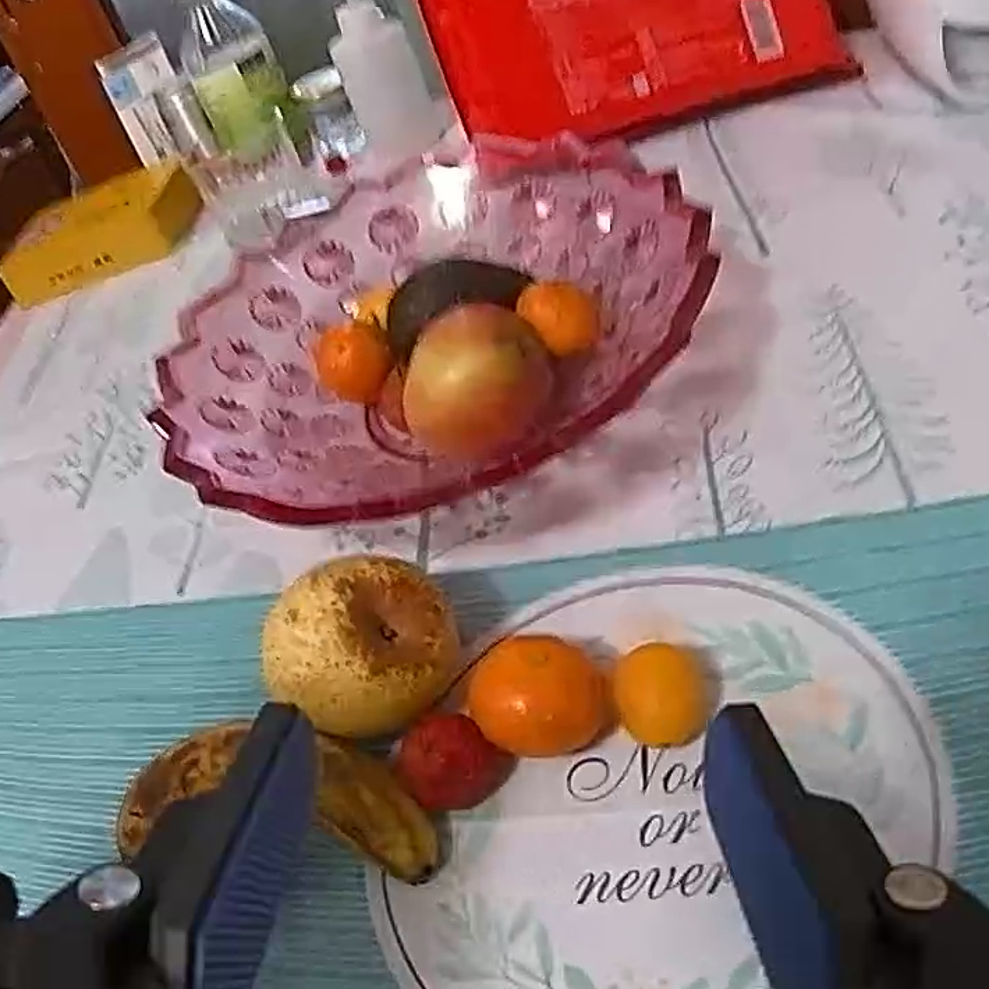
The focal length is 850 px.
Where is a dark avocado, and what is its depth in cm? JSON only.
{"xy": [447, 283], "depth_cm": 40.3}
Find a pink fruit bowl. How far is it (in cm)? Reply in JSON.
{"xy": [262, 440], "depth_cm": 40.3}
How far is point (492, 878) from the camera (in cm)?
27.2
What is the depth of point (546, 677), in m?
0.278
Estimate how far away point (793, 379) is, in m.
0.380
